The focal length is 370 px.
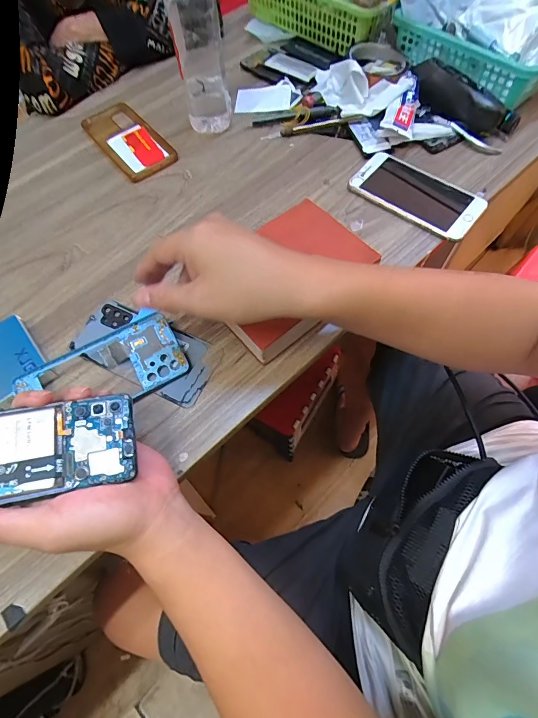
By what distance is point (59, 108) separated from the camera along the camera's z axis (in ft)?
1.850

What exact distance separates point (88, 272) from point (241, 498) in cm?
76.2

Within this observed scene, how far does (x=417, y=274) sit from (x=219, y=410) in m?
0.215

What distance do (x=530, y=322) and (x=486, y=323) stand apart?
37 mm

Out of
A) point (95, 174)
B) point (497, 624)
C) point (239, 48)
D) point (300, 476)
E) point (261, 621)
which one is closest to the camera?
point (497, 624)

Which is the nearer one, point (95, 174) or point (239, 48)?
point (95, 174)

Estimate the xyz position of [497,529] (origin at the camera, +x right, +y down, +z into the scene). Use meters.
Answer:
(0.190, 0.142, 0.305)

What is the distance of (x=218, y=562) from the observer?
290 millimetres

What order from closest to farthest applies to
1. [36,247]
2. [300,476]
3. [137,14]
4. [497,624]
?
[497,624], [36,247], [137,14], [300,476]

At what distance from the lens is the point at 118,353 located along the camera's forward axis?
1.241ft

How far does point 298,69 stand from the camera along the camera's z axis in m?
0.567

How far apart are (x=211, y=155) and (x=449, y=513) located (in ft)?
1.725

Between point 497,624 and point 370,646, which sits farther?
point 370,646

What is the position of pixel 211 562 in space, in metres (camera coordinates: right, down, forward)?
(-0.044, 0.158, 0.286)

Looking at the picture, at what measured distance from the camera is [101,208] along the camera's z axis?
0.479 meters

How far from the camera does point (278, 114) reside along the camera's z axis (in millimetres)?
536

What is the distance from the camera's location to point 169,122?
540 millimetres

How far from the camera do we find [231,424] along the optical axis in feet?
1.142

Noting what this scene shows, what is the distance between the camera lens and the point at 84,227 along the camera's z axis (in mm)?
467

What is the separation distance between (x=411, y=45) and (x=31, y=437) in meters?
0.676

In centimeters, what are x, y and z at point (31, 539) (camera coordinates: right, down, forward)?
(-15.4, 11.7, 23.9)

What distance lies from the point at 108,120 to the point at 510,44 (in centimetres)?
56.0

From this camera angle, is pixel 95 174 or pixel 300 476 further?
pixel 300 476
